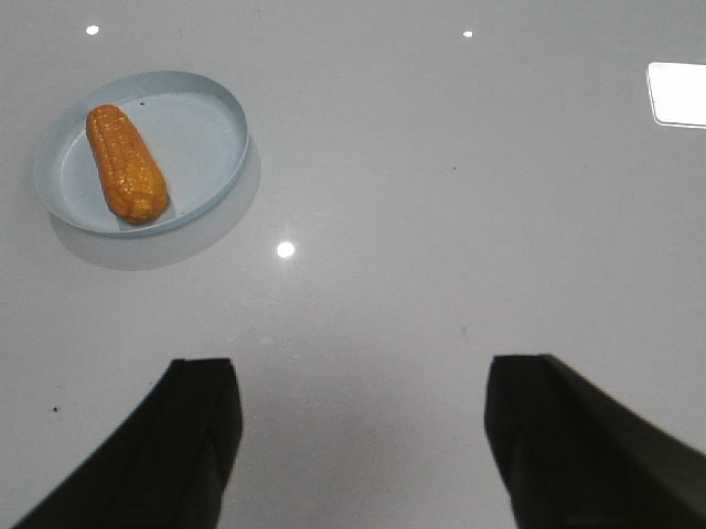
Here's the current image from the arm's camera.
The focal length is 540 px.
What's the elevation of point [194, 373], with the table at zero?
Roughly 265 millimeters.

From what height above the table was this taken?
Roughly 364 millimeters.

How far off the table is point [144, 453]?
Roughly 279 millimeters.

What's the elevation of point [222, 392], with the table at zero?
Roughly 268 millimeters.

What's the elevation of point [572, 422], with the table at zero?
Roughly 272 millimeters.

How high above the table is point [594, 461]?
Roughly 277 millimeters.

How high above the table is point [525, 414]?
Roughly 270 millimeters.

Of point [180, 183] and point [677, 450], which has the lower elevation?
Point [180, 183].

